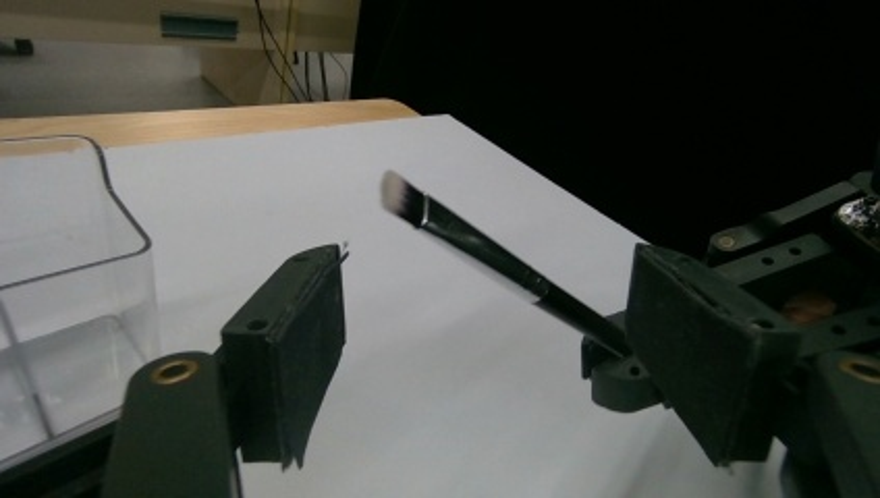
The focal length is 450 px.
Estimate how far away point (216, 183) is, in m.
0.344
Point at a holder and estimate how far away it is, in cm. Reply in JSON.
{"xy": [71, 289], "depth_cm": 14.6}
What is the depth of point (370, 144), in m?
0.479
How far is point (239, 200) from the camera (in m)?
0.338
